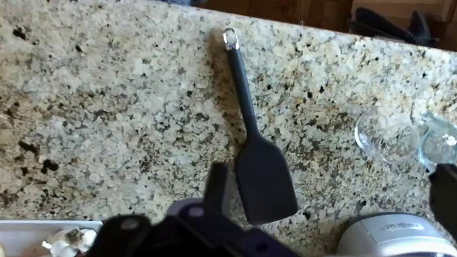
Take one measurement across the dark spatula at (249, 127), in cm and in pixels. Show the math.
Physical size ≈ 33.5 cm
Edge pixels: (224, 30), (274, 221)
Apparent size = sqrt((274 - 224)^2 + (221 - 30)^2) = 197 px
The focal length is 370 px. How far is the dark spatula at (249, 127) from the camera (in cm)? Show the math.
Depth = focal length * physical size / apparent size = 370 * 33.5 / 197 = 62.9 cm
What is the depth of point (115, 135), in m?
0.59
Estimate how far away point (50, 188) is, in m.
0.61
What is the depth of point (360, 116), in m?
0.65
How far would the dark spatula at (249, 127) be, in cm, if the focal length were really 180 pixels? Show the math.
Depth = focal length * physical size / apparent size = 180 * 33.5 / 197 = 30.6 cm
